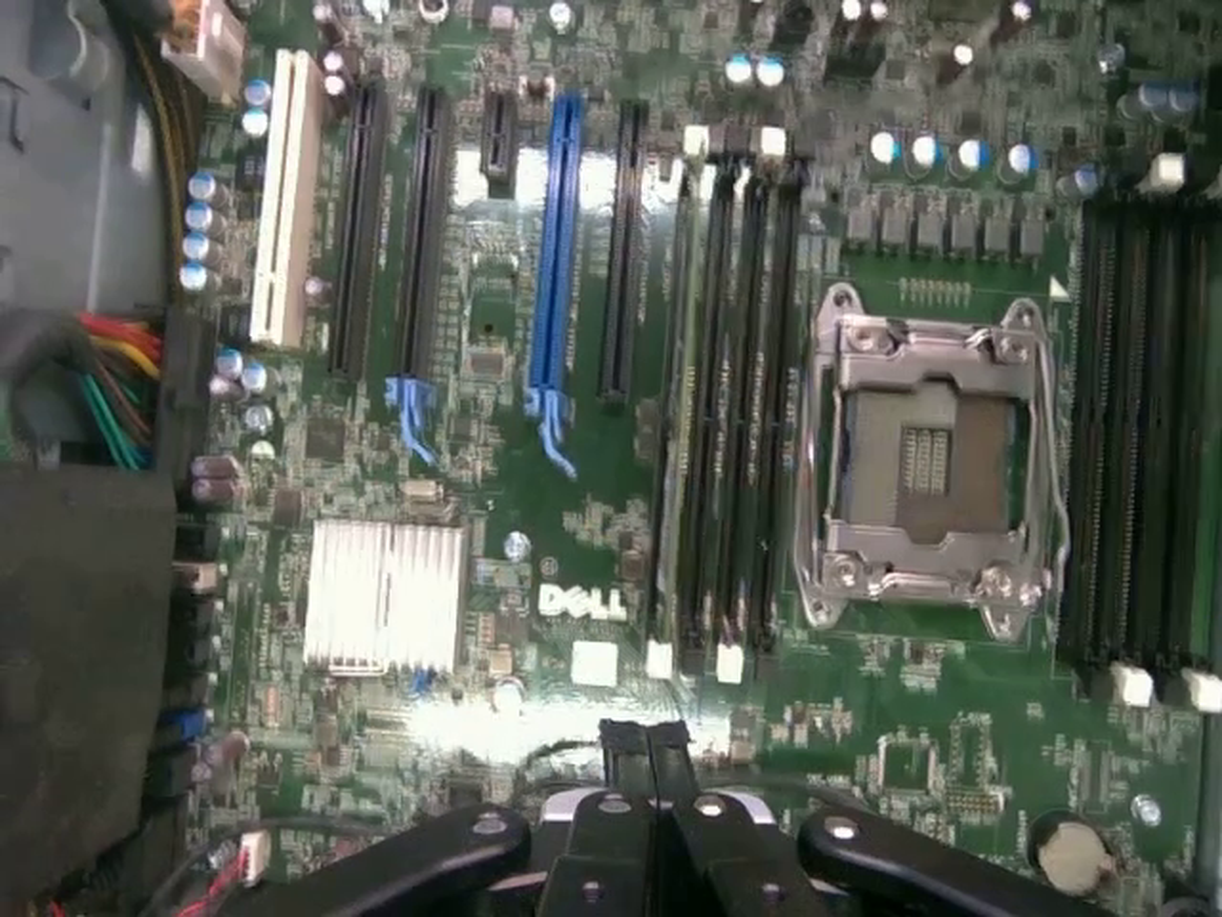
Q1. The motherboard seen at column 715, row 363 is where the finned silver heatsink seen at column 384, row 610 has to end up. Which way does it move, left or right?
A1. Right

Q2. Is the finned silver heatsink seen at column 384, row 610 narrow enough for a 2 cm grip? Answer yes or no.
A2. No

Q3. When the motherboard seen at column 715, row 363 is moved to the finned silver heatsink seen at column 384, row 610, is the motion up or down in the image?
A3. Down

